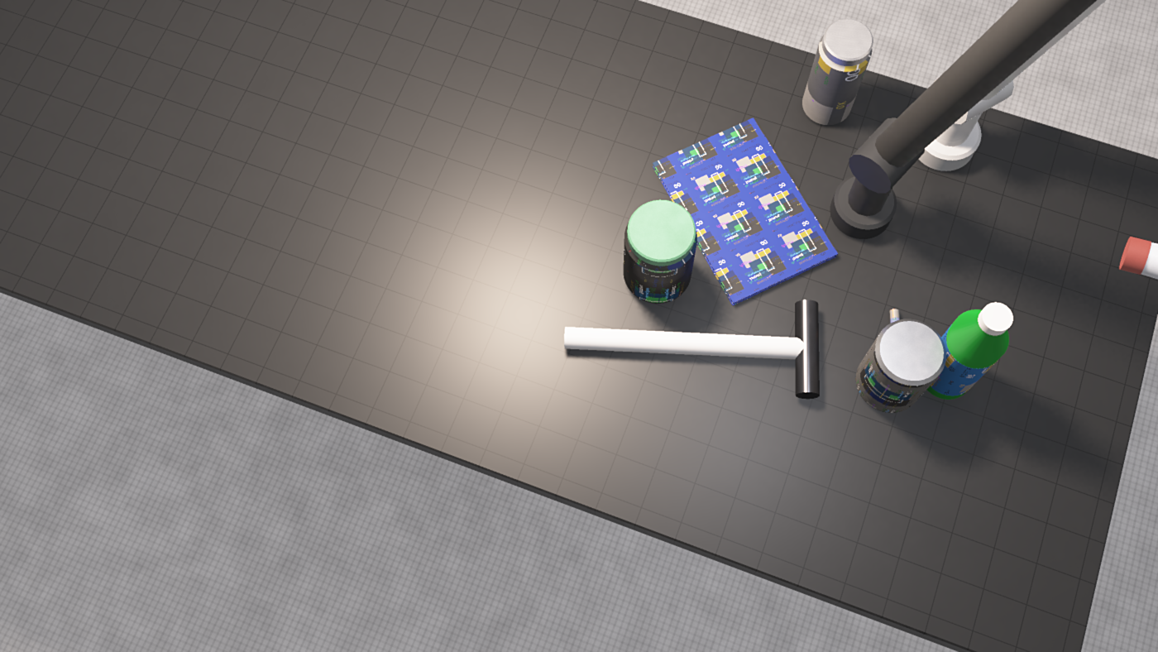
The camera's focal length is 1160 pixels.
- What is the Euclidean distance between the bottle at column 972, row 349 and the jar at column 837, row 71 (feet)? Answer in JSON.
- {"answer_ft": 1.2}
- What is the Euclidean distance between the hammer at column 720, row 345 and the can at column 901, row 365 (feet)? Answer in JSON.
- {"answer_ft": 0.7}
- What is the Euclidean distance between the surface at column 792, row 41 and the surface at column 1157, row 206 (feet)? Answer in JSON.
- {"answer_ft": 4.1}
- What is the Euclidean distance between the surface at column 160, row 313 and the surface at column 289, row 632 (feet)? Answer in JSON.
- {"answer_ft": 3.1}
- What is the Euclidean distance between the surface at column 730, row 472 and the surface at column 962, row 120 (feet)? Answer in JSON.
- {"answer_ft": 1.5}
